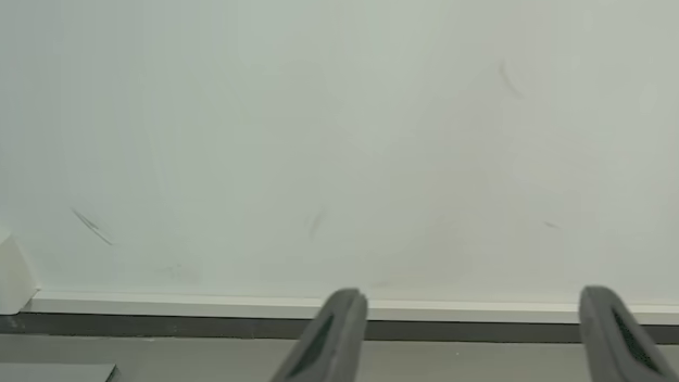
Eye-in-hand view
Q: Need depth of pixel <482, 352> from the camera. Tell me briefly.
A: About 70.1 centimeters from the camera.
Q: How far from the camera would you say pixel <522, 233> is? Tell me briefly.
A: That's 62.4 centimeters.
Q: If I drew a straight line from pixel <267, 66> to pixel <547, 284>, how long would it be? Tell me briefly.
A: Roughly 42.4 centimeters.
Q: Which of pixel <109, 206> and pixel <267, 66> is the camera farther from? Tell me briefly.
A: That would be pixel <109, 206>.
Q: Check whether the distance from the camera to pixel <547, 284> is below 80 centimeters.
A: Yes
Q: Work out how far pixel <86, 149> is from the camera's viewpoint. Tell me briefly.
A: Close to 65.7 centimeters.
Q: What's the camera's distance to pixel <633, 157>? Tell me briefly.
A: Maybe 55.5 centimeters.
